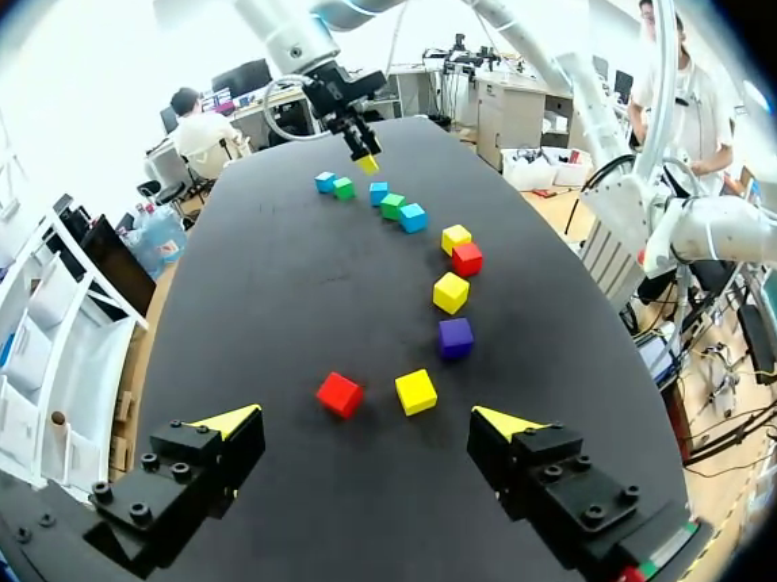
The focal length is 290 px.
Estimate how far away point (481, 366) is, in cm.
27.9
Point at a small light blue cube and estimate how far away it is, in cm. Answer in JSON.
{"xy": [413, 218], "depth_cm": 40.0}
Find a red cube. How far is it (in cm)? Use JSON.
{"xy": [339, 394], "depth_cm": 25.5}
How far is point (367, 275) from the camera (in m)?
0.381
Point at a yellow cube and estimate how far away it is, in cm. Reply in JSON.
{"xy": [416, 391], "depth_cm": 24.6}
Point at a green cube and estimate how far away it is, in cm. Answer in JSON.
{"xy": [393, 202], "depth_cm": 42.7}
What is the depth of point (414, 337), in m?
0.313
